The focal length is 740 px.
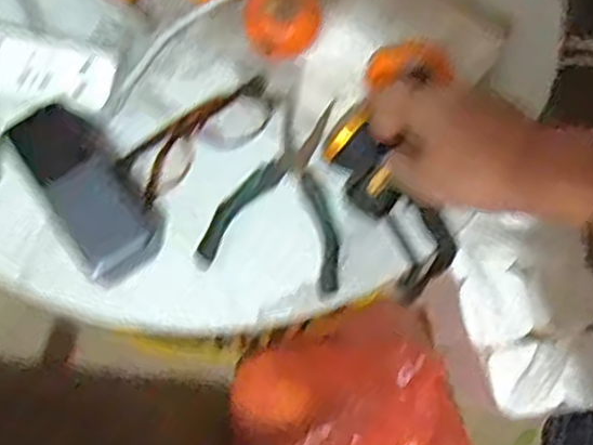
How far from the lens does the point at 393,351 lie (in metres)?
1.01

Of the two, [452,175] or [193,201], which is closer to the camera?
[452,175]

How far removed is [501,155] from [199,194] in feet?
0.79

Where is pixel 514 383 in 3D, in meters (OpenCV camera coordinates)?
(0.244, 0.181, 0.848)

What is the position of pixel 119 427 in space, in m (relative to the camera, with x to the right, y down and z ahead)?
(-0.245, 0.284, 1.003)

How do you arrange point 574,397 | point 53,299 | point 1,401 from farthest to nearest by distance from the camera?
point 1,401
point 574,397
point 53,299

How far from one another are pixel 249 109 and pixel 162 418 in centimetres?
60.3

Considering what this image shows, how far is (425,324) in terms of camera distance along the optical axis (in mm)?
1013

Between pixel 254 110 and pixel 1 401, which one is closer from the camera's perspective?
pixel 254 110

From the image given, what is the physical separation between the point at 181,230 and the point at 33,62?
0.17m

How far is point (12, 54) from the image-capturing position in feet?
1.77

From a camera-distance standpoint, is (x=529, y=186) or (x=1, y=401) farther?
(x=1, y=401)

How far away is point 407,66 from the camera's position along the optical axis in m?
0.56

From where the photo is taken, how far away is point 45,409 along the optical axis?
97.3 centimetres

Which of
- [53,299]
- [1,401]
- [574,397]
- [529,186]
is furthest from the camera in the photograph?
[1,401]

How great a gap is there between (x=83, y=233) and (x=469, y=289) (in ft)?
1.62

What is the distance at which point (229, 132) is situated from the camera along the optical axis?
569mm

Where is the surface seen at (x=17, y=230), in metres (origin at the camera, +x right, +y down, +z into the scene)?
(-0.201, 0.005, 0.518)

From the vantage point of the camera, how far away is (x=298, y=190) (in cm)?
55.7

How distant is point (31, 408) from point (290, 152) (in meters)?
0.60

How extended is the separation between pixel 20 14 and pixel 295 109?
0.782 ft

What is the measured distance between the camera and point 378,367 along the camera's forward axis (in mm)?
1014

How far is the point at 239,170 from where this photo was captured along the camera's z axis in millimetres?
565
